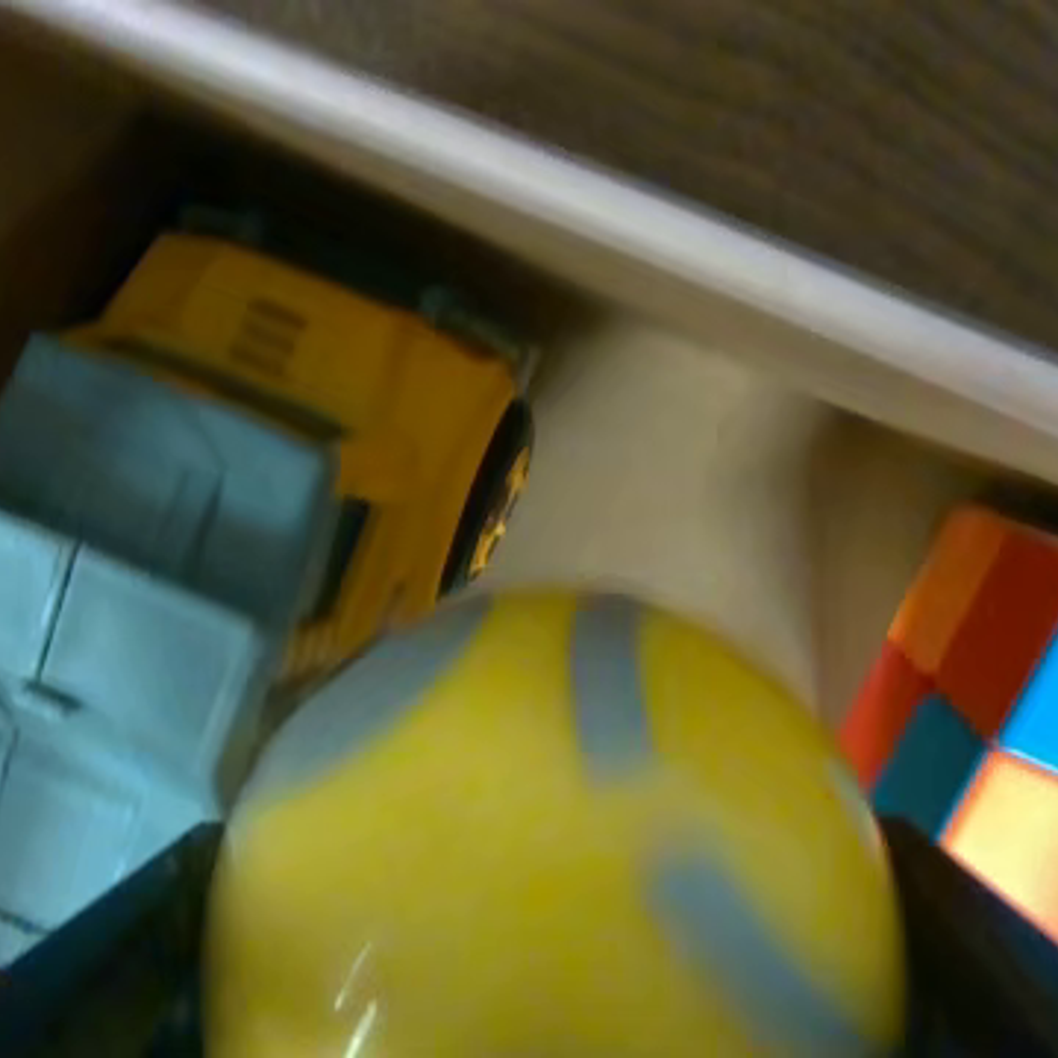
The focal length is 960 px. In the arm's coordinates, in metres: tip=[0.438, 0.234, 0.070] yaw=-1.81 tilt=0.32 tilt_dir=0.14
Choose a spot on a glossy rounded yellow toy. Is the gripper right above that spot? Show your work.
Glossy rounded yellow toy: pixel (551, 868)
Going straight down, the gripper lands at: (574, 665)
Gap right in the image ≈ 0.005 m (measured parallel to the ground, though from here the point appears left of the landing spot)
Gap up in the image ≈ 0.014 m (measured parallel to the ground, though from here the point appears below the landing spot)
Image right, in the arm's axes = (cos(yaw), sin(yaw)) = (cos(-1.81), sin(-1.81)) = (-0.237, -0.972)
Image up, in the arm's axes = (-sin(yaw), cos(yaw)) = (0.972, -0.237)
Move = gap right * image right + gap up * image up = 0.005 * (-0.237, -0.972) + 0.014 * (0.972, -0.237) = (0.012, -0.008) m
New position = tip + move = (0.438, 0.234) + (0.012, -0.008) = (0.450, 0.226) m
Distance to move = sqrt(0.012^2 + (-0.008)^2) = 0.014 m
Lined up (within 0.02 m)? 0.014 < 0.02, so yes
